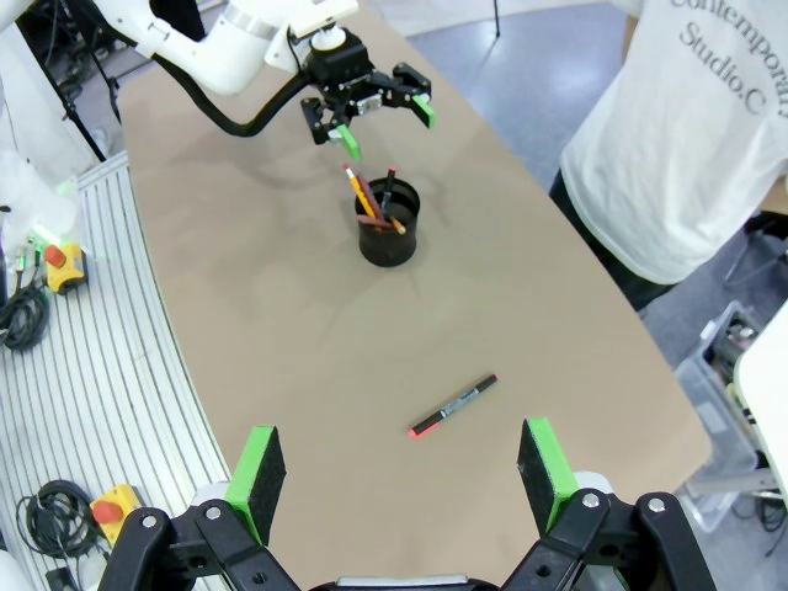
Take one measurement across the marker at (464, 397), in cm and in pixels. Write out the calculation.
True size ≈ 13.2 cm
Opposite edges: (410, 435), (496, 377)
Size in pixels = √((496 - 410)² + (435 - 377)²) = 104 px
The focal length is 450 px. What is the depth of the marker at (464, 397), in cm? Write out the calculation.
Depth = focal length × true size / size in pixels = 450 × 13.2 / 104 = 57.1 cm
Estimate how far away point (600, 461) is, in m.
0.523
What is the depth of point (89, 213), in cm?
82.9
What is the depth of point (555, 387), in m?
0.562
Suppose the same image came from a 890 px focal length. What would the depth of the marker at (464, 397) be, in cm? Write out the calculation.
Depth = focal length × true size / size in pixels = 890 × 13.2 / 104 = 113.0 cm
